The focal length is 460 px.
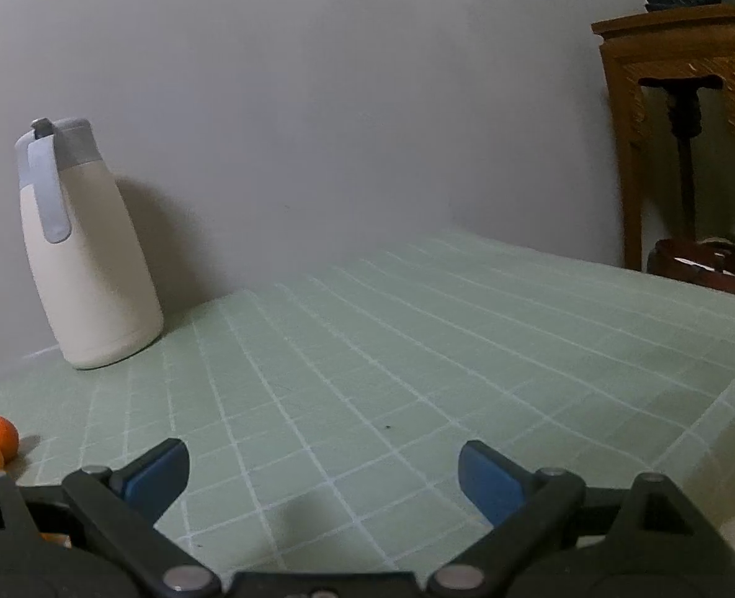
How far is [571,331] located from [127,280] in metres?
0.43

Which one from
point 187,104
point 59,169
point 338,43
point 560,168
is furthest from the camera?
point 560,168

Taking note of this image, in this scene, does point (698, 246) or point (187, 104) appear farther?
point (698, 246)

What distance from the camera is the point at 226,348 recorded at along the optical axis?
1.399 feet

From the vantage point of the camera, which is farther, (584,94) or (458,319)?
(584,94)

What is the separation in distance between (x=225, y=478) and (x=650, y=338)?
0.958 feet

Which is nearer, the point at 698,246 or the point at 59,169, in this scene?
the point at 59,169

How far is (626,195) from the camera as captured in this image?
2.656 ft

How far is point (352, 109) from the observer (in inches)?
25.19

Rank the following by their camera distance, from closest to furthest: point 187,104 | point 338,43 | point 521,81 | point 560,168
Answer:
point 187,104
point 338,43
point 521,81
point 560,168

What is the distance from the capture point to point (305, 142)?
24.51 inches

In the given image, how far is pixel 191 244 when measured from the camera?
1.926ft

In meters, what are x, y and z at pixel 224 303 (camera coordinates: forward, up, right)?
(0.571, -0.004, -0.182)

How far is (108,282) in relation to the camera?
0.43 m

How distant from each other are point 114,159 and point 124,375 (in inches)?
11.78

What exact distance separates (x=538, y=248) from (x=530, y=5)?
1.590 ft

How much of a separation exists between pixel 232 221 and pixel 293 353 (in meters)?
0.29

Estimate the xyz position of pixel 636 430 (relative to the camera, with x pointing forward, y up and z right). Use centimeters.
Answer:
(19.9, -6.3, 13.8)

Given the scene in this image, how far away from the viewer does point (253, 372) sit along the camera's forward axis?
36.5 cm

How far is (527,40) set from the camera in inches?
29.17

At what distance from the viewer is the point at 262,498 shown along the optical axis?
0.21 metres

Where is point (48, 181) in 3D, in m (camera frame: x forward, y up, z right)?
(0.348, 0.117, -0.292)

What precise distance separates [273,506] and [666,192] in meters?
1.08
